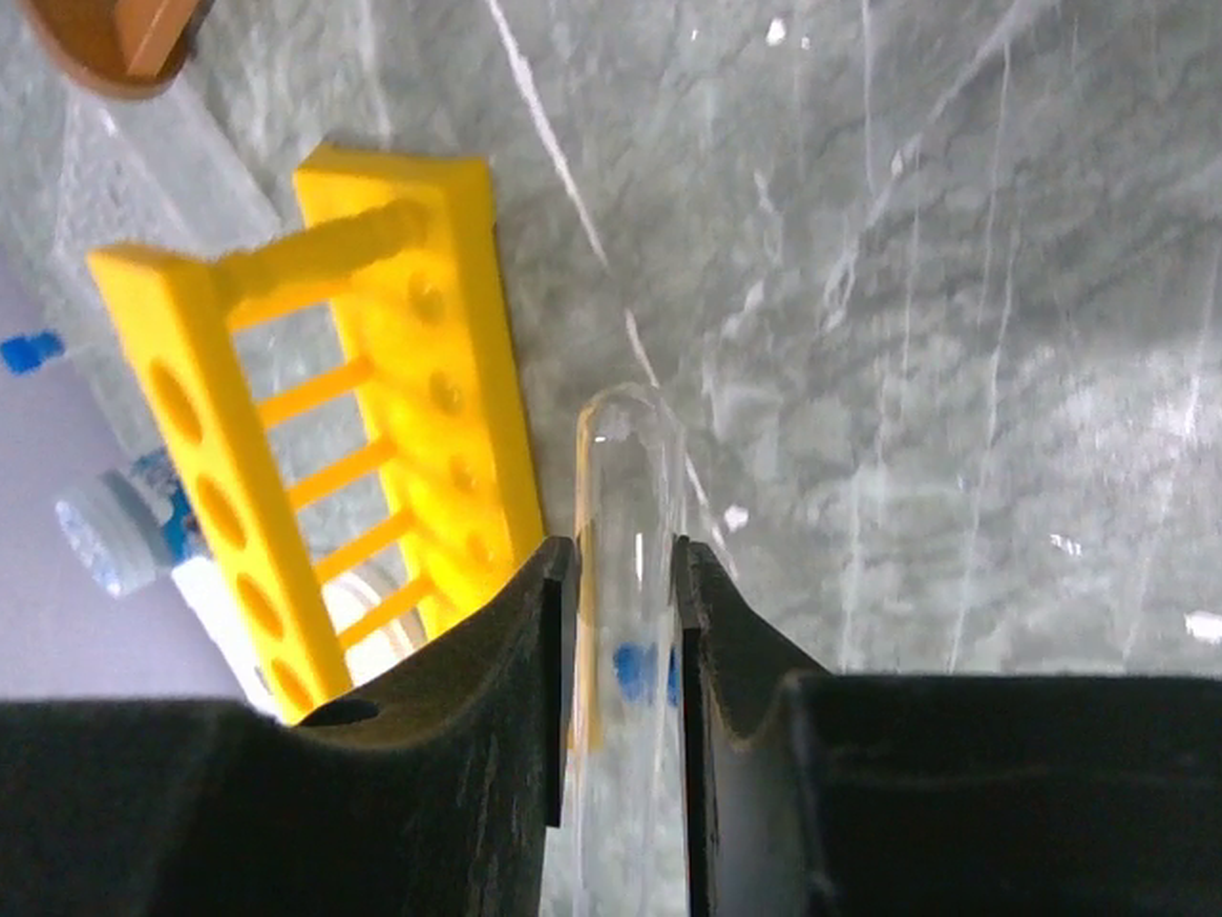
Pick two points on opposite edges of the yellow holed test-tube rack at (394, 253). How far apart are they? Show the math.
Physical size: about 9.6 cm
Edges: (187, 487), (510, 345)
Size in pixels = sqrt((510 - 187)^2 + (487 - 345)^2) = 353 px
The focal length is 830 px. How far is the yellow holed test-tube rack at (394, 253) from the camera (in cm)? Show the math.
Distance from the camera = focal length * physical size / size in pixels = 830 * 9.6 / 353 = 22.6 cm
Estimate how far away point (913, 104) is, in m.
0.152
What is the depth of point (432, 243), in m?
0.233
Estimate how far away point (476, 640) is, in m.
0.097
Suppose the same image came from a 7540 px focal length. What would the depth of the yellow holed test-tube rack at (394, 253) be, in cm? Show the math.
Distance from the camera = focal length * physical size / size in pixels = 7540 * 9.6 / 353 = 205.1 cm
